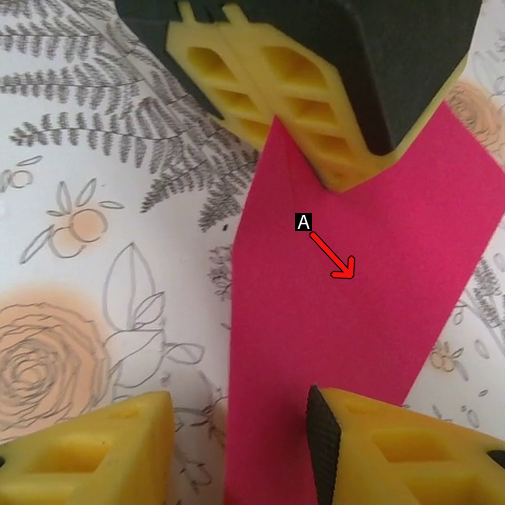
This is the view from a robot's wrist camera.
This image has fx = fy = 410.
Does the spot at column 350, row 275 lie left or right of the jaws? right
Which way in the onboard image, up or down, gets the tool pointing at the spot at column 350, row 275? up
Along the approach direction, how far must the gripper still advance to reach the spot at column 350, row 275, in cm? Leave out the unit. 4.1
